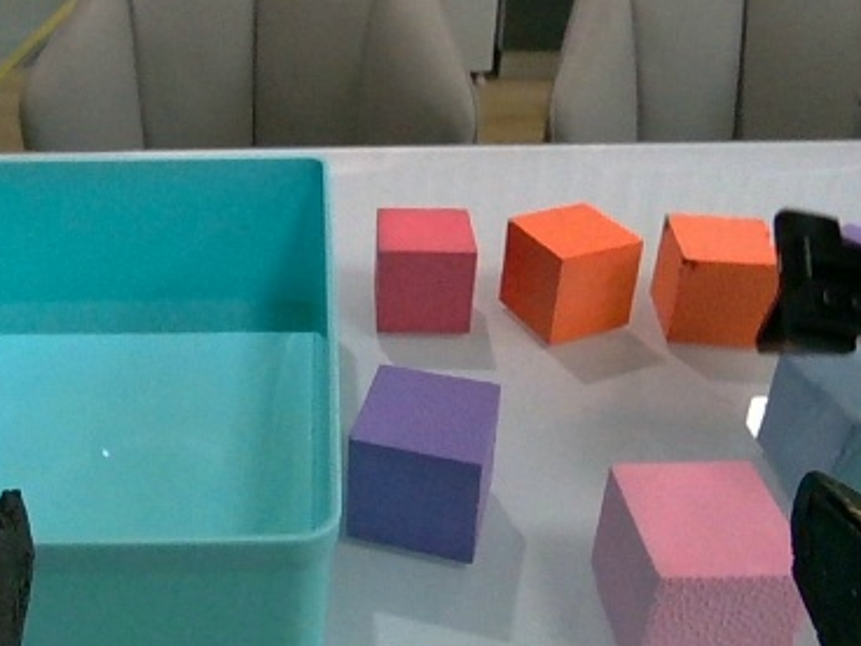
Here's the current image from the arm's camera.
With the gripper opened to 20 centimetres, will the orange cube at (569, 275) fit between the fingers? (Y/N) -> Y
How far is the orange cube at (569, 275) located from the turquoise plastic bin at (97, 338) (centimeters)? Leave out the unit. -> 29
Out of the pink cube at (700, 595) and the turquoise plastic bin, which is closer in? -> pink cube
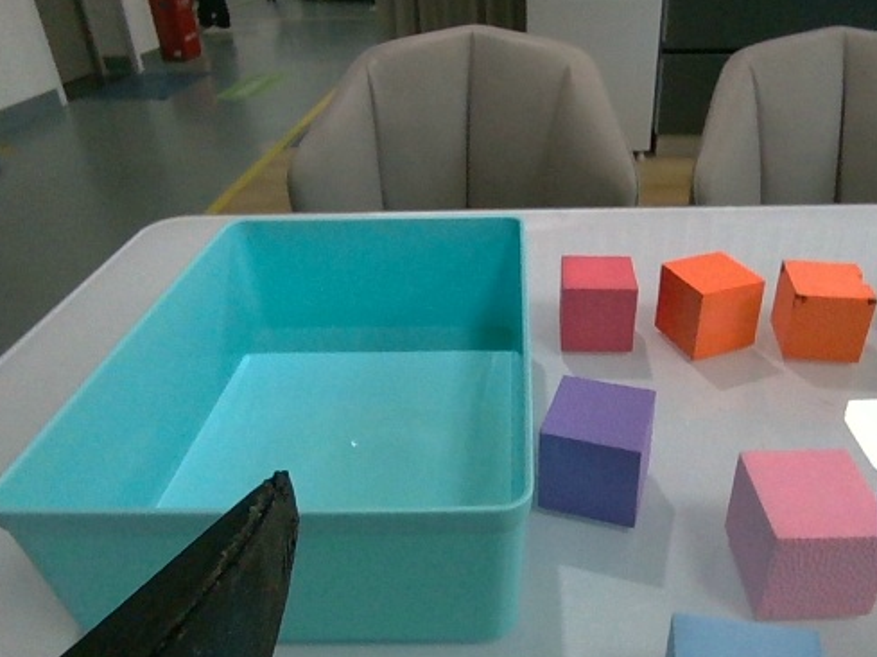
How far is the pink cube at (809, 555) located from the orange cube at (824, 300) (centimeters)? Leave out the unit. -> 25
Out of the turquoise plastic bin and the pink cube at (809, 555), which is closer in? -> pink cube
